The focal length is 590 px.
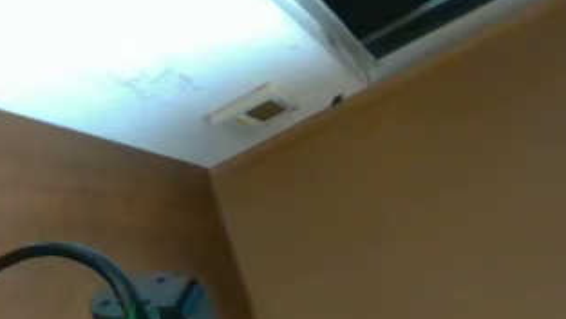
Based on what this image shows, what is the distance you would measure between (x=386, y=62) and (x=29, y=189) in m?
0.693

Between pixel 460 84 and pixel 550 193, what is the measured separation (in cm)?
23.3

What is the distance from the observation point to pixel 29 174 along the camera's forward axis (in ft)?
2.478

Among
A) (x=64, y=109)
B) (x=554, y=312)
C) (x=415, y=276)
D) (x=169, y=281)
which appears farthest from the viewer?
(x=415, y=276)

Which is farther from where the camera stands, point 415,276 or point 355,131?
point 355,131

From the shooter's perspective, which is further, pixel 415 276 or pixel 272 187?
pixel 272 187

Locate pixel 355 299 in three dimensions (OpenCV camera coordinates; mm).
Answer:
(129, 257, 1093)

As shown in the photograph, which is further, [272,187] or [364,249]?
[272,187]

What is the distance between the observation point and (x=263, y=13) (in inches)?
30.86

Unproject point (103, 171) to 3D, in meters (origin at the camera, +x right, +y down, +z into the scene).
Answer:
(-0.287, 0.018, 0.914)

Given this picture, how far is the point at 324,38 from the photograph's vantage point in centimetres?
92.9

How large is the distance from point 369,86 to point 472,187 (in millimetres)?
262

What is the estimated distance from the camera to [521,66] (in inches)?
41.54

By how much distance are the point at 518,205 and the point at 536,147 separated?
0.096 m

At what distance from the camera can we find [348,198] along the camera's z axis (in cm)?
113.4

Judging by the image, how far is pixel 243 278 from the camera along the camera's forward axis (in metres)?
1.192

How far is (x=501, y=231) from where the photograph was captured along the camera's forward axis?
101.6 cm

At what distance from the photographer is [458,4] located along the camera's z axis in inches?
42.69

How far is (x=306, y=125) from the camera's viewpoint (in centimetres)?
119.3

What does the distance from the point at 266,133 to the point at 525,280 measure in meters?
0.516

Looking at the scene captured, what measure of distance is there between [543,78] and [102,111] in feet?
2.310

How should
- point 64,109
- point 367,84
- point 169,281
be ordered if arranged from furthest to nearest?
point 367,84
point 64,109
point 169,281

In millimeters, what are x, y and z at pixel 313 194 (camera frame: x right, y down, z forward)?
(55, 70, 1165)
